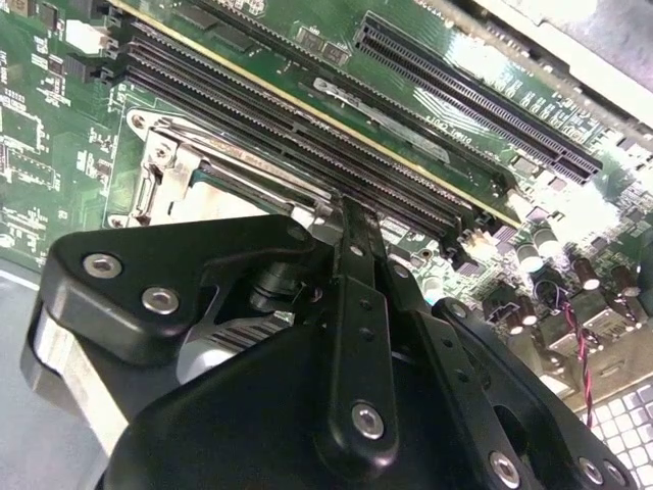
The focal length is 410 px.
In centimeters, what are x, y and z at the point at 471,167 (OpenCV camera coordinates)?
(4.9, -2.5, 13.4)

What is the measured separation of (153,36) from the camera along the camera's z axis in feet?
0.440

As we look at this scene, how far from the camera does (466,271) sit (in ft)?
0.508

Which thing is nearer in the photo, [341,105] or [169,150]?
[341,105]

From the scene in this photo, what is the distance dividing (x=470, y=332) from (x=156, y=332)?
0.268ft

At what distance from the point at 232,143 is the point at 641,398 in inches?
7.17

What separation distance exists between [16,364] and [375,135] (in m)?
0.197

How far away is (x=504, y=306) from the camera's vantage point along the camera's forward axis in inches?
6.78

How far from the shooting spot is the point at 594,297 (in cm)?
16.8

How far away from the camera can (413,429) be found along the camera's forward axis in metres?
0.074

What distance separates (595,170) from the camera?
0.133 meters

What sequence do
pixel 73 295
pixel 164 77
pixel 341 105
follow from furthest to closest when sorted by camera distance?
1. pixel 164 77
2. pixel 341 105
3. pixel 73 295

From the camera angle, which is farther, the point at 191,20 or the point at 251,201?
the point at 251,201

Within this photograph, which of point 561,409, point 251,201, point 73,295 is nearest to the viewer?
point 73,295

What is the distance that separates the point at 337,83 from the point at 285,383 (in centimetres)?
9.5

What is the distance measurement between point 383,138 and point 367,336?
0.060 meters

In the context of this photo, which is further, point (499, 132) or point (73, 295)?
point (499, 132)

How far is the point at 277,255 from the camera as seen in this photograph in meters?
0.101

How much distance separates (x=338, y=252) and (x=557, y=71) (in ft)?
0.232

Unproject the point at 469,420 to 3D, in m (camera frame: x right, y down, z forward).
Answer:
(0.026, 0.032, 0.072)

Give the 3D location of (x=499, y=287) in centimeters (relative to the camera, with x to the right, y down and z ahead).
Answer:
(7.8, 2.0, 18.0)

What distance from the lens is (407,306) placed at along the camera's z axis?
10.7 centimetres

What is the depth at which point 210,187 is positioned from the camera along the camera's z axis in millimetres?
160
